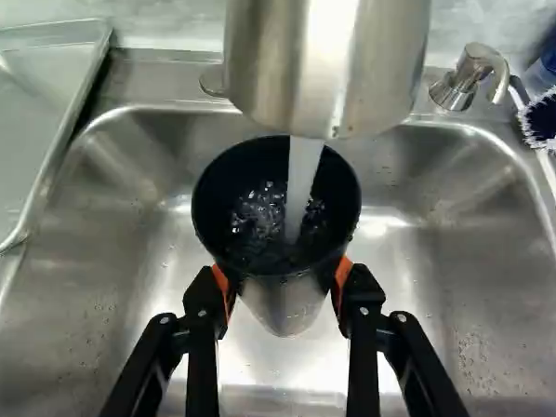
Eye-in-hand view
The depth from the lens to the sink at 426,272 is 0.385 m.
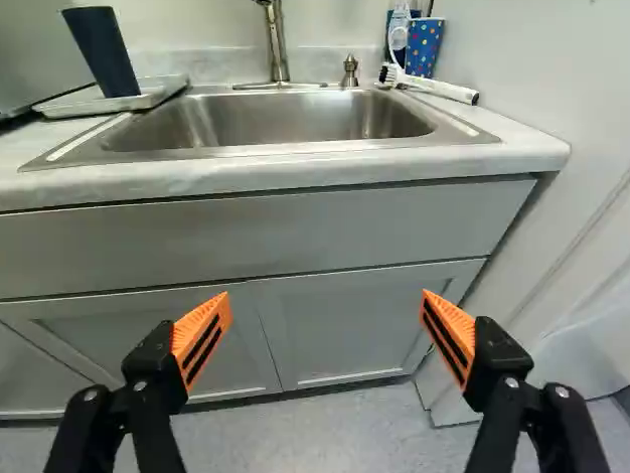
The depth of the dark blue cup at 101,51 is 0.489 m.
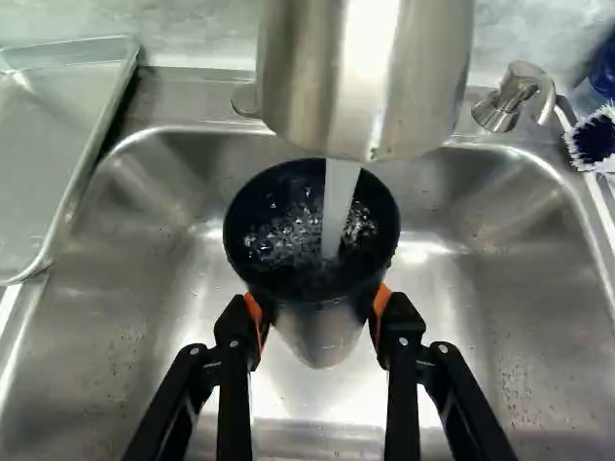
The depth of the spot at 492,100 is 0.273 m.
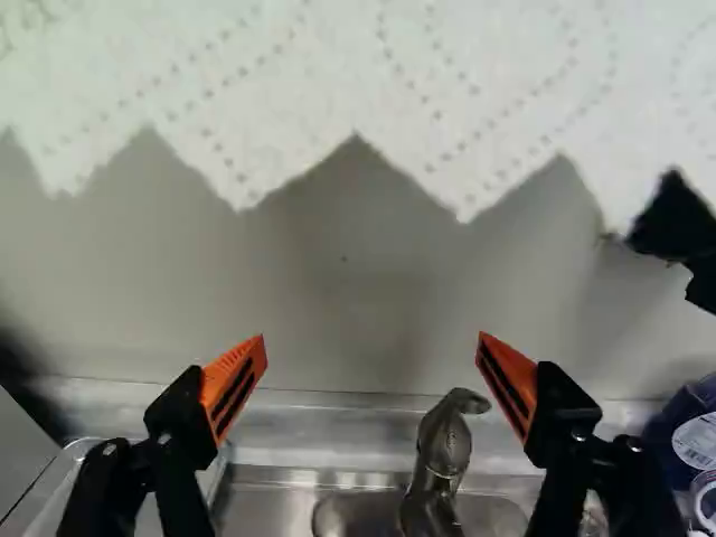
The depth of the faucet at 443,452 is 0.227 m.
